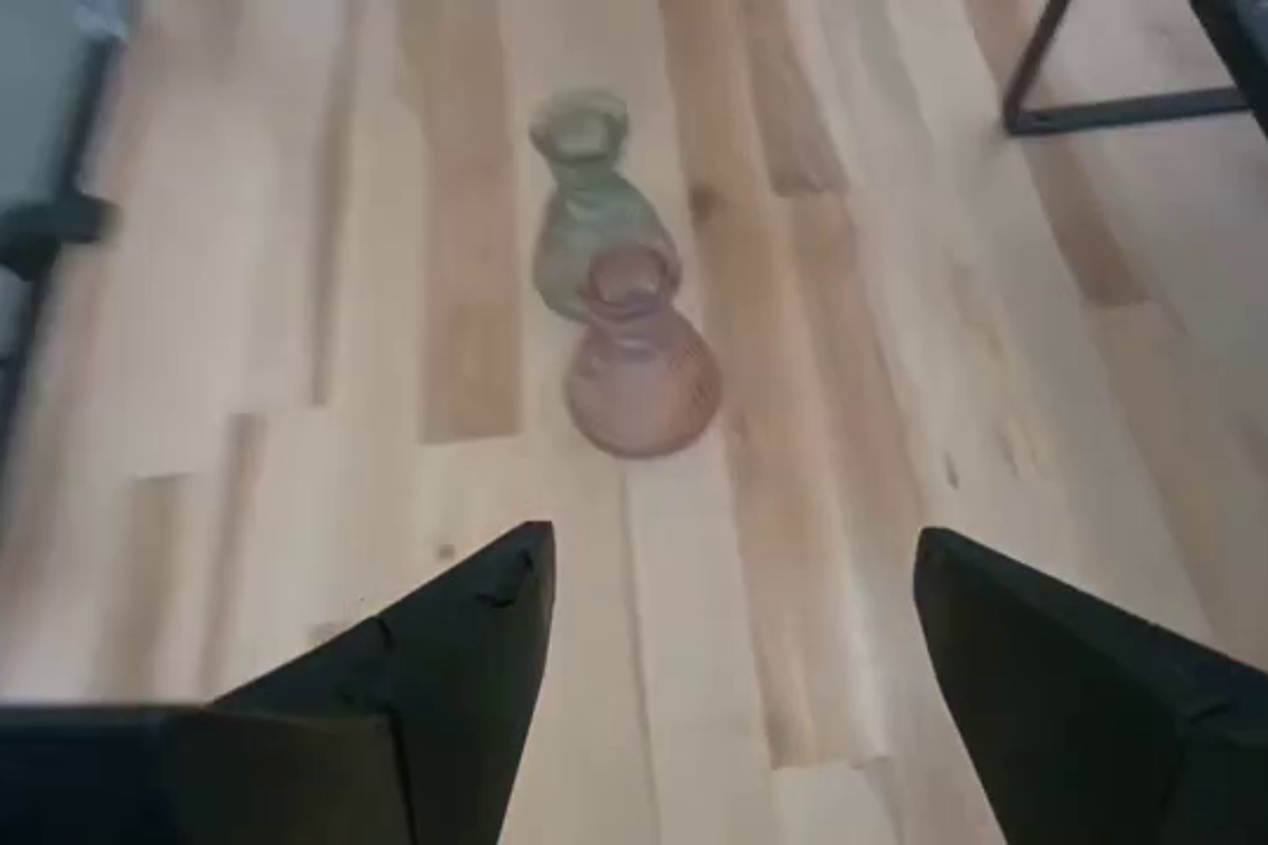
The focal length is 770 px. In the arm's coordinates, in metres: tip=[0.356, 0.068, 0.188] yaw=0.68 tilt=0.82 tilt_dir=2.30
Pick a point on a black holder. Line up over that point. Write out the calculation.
Black holder: pixel (1215, 102)
Where the gripper would land: (721, 710)
Error right in the picture ≈ 0.269 m
Error up in the picture ≈ 0.304 m
Picture right, in the arm's axes = (cos(yaw), sin(yaw)) = (cos(0.68), sin(0.68)) = (0.778, 0.629)
Picture up, in the arm's axes = (-sin(yaw), cos(yaw)) = (-0.629, 0.778)
Move = error right * picture right + error up * picture up = 0.269 * (0.778, 0.629) + 0.304 * (-0.629, 0.778) = (0.018, 0.406) m
New position = tip + move = (0.356, 0.068) + (0.018, 0.406) = (0.374, 0.474) m
Length of the move = sqrt(0.018^2 + 0.406^2) = 0.406 m
Lined up already (within 0.02 m)? 0.406 >= 0.02, so no
